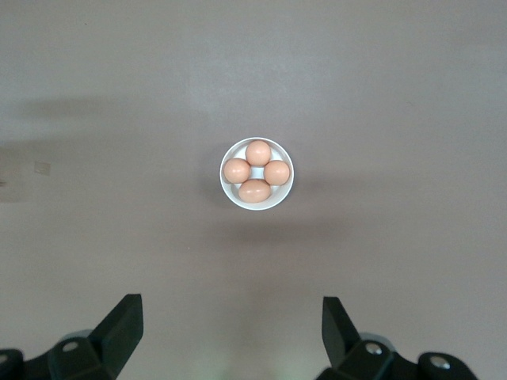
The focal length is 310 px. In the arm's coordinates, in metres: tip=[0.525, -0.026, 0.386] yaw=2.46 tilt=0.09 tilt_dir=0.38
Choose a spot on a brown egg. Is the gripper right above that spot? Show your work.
Brown egg: pixel (254, 191)
Where the gripper would land: (255, 187)
Offset right in the image ≈ -0.001 m
Offset up in the image ≈ -0.007 m
Image right, in the arm's axes = (cos(yaw), sin(yaw)) = (cos(2.46), sin(2.46)) = (-0.777, 0.630)
Image up, in the arm's axes = (-sin(yaw), cos(yaw)) = (-0.630, -0.777)
Move = offset right × image right + offset up × image up = -0.001 × (-0.777, 0.630) + (-0.007) × (-0.630, -0.777) = (0.005, 0.005) m
Goal = tip + move = (0.525, -0.026) + (0.005, 0.005) = (0.530, -0.021) m
Length of the move = √(0.005² + 0.005²) = 0.007 m
Lined up (within 0.02 m)? 0.007 < 0.02, so yes
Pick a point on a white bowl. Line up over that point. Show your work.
White bowl: pixel (236, 152)
Where the gripper would land: (255, 187)
Offset right in the image ≈ -0.033 m
Offset up in the image ≈ 0.056 m
Image right, in the arm's axes = (cos(yaw), sin(yaw)) = (cos(2.46), sin(2.46)) = (-0.777, 0.630)
Image up, in the arm's axes = (-sin(yaw), cos(yaw)) = (-0.630, -0.777)
Move = offset right × image right + offset up × image up = -0.033 × (-0.777, 0.630) + 0.056 × (-0.630, -0.777) = (-0.010, -0.064) m
Goal = tip + move = (0.525, -0.026) + (-0.010, -0.064) = (0.515, -0.090) m
Length of the move = √((-0.010)² + (-0.064)²) = 0.065 m
Lined up to begin with (within 0.02 m)? 0.065 ≥ 0.02, so no
